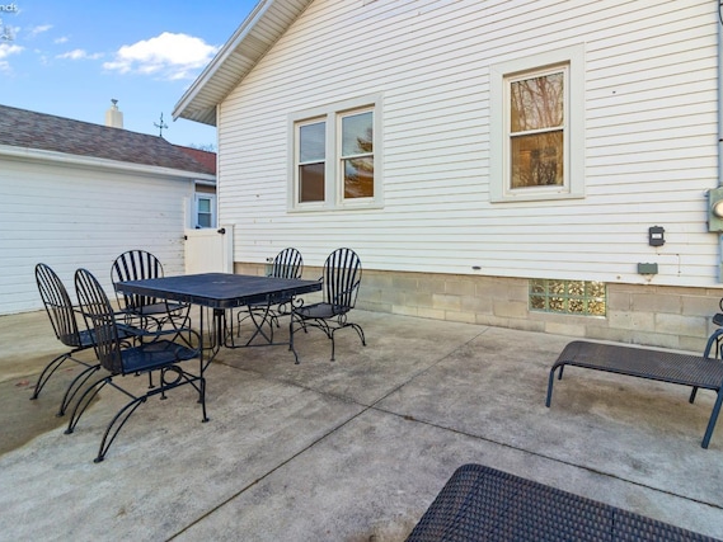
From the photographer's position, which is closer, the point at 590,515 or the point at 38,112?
the point at 590,515

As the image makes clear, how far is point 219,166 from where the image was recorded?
7504 millimetres

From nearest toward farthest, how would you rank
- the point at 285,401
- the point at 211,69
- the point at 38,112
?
the point at 285,401
the point at 211,69
the point at 38,112

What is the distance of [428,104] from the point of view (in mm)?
5059

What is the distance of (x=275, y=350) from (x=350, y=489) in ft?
7.74

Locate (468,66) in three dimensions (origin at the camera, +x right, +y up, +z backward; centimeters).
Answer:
(136, 259, -474)

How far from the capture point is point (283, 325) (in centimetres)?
505

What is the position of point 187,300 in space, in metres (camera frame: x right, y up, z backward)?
(-1.34, -0.22, -2.97)

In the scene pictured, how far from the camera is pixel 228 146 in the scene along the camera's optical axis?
291 inches

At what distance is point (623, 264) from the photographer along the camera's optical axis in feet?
12.8

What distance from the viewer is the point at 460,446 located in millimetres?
2044

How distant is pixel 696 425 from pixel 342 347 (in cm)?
286

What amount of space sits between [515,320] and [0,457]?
4600mm

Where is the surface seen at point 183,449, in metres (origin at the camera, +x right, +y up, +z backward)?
(-0.96, -0.97, -2.08)

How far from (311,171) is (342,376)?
13.8 ft

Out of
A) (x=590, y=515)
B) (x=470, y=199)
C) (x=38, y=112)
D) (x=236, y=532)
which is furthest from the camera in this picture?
(x=38, y=112)

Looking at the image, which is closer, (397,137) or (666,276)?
(666,276)

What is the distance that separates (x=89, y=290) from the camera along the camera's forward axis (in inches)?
88.1

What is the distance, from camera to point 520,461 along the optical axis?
6.18 ft

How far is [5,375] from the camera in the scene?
3.35 metres

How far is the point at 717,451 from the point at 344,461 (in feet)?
6.45

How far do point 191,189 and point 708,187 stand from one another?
892cm

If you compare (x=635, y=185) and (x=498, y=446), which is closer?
(x=498, y=446)
